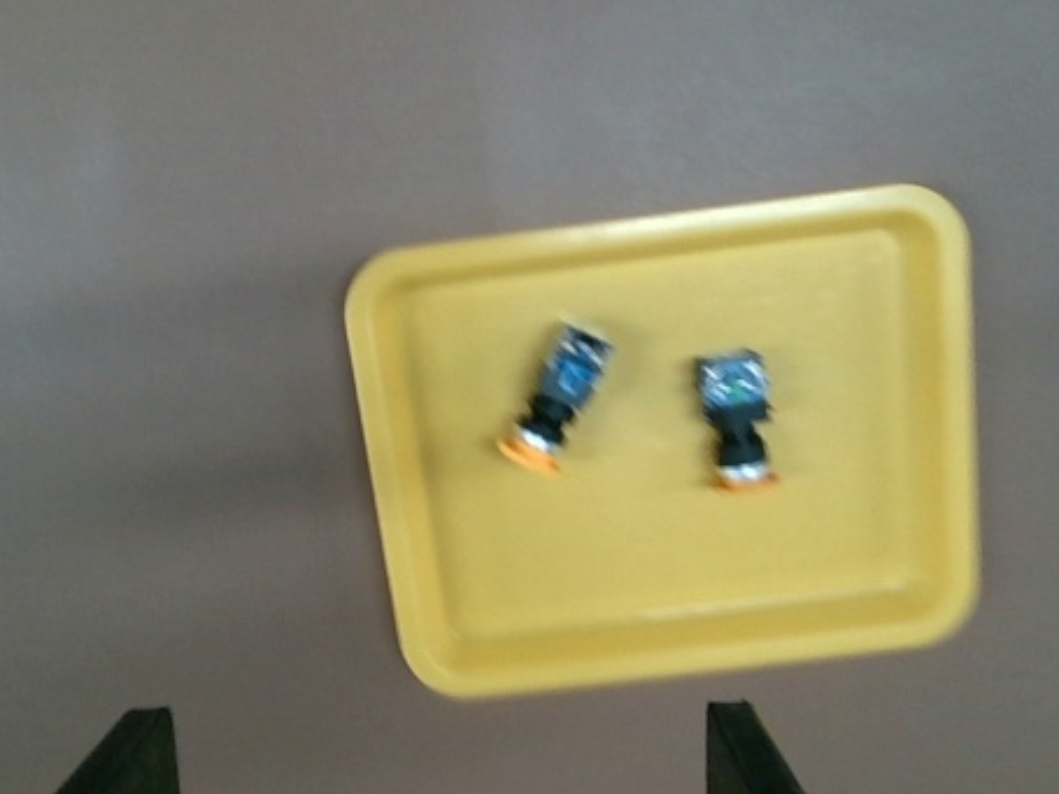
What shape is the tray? rectangle with rounded corners
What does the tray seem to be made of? plastic or foam
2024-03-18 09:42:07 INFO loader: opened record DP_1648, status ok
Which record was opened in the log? DP_1648
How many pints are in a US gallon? 8 pints
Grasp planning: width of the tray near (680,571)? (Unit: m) Probably around 0.335 m.
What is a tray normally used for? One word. holding
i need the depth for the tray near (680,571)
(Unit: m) 0.544 m or so.
